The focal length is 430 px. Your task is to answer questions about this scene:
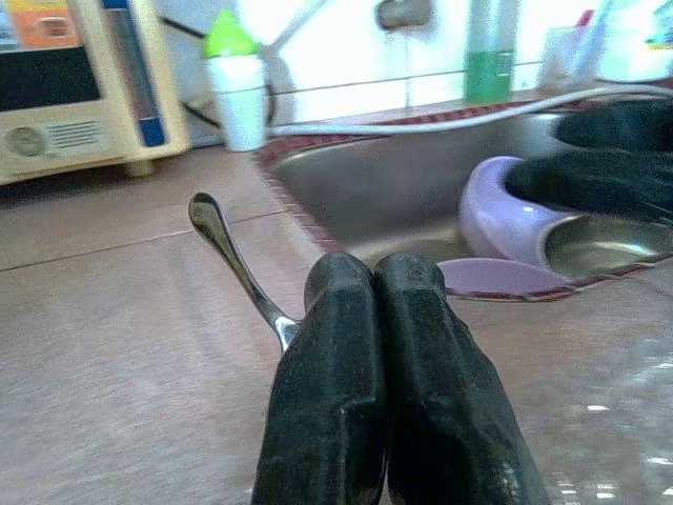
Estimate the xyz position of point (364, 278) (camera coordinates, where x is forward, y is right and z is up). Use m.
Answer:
(0.087, 0.005, -0.005)

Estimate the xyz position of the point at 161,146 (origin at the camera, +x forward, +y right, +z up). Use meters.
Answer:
(0.315, -0.133, 0.080)

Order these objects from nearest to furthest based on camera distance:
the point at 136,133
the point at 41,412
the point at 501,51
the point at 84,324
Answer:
the point at 41,412 → the point at 84,324 → the point at 136,133 → the point at 501,51

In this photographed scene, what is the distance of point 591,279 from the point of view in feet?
0.582

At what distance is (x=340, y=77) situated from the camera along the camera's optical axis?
51.0cm

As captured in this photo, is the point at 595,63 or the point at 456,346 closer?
the point at 456,346

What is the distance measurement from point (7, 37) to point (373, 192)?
0.338m

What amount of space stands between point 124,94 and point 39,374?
21.4 centimetres

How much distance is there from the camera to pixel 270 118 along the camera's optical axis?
47.0cm

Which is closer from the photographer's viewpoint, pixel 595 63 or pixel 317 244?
pixel 317 244

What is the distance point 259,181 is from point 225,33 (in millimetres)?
144

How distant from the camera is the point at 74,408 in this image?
0.133 m

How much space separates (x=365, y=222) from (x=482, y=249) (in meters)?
0.135

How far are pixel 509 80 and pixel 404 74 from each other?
135 mm

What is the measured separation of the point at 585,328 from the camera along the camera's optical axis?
152 mm

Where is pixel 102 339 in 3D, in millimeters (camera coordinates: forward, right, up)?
(163, -92, -33)

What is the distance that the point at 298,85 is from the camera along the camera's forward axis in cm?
49.4

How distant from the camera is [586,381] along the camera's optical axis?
0.430 ft

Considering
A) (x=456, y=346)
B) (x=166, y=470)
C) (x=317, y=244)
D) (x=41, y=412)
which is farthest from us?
(x=317, y=244)

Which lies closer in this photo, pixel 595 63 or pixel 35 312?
pixel 35 312

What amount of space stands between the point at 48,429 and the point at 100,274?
0.322 ft

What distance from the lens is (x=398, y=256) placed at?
0.096 m

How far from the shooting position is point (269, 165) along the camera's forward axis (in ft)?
1.299
